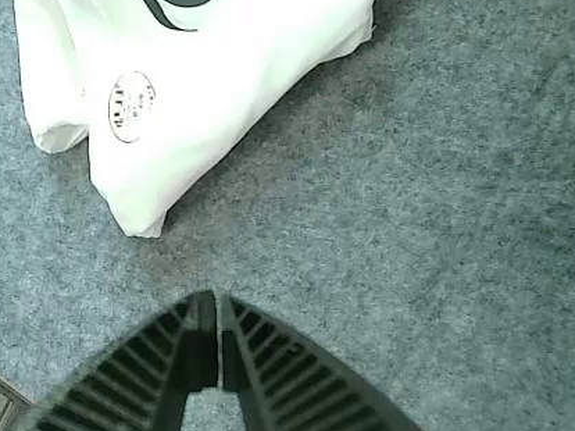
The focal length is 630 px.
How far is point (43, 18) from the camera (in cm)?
24.1
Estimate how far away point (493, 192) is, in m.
0.219
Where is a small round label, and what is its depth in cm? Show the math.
Location: (131, 102)
Opposite edges: (118, 140), (141, 72)
Size in the image = sqrt((141 - 118)**2 + (140 - 72)**2) = 72 px
Actual size ~ 2.5 cm
Depth = focal length * actual size / size in the image = 630 * 2.5 / 72 = 21.9 cm
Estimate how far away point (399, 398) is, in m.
0.221
